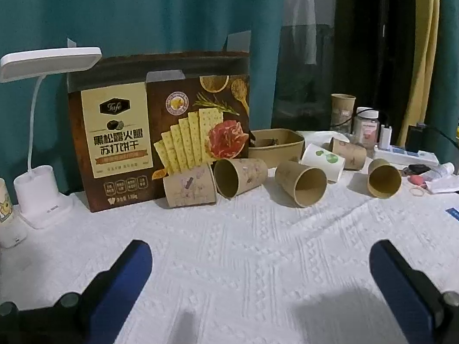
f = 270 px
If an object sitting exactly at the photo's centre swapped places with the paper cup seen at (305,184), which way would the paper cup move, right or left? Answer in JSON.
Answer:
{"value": "left"}
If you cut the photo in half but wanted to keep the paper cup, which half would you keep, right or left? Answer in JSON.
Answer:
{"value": "right"}
